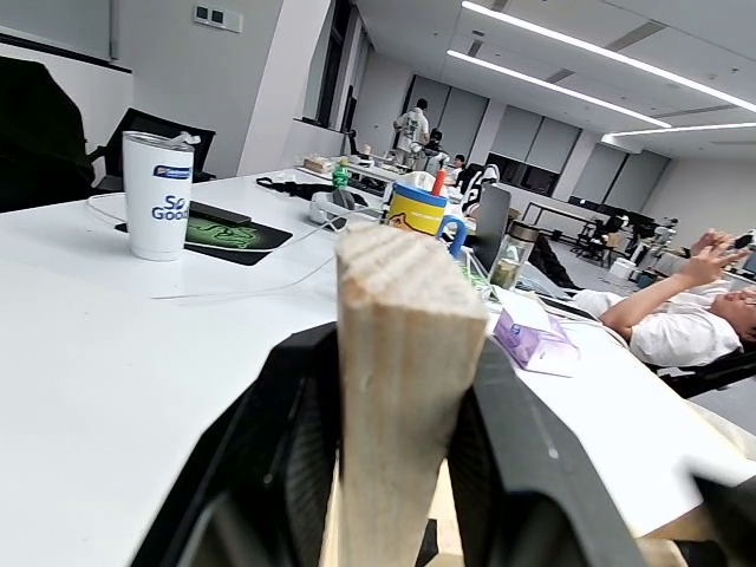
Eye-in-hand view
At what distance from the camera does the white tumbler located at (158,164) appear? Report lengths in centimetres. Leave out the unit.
48

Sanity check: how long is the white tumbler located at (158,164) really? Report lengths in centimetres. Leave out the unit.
17

